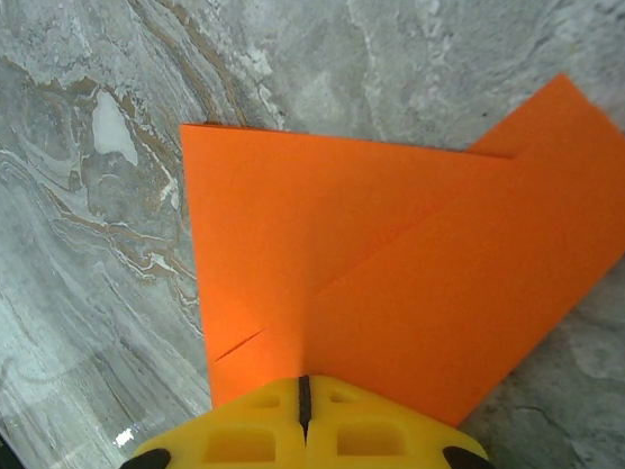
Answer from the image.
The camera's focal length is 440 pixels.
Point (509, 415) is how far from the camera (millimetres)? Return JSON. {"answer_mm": 68}
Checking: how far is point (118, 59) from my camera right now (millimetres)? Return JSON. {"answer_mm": 103}
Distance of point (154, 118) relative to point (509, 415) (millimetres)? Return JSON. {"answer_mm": 93}
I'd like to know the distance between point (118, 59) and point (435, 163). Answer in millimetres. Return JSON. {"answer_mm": 82}
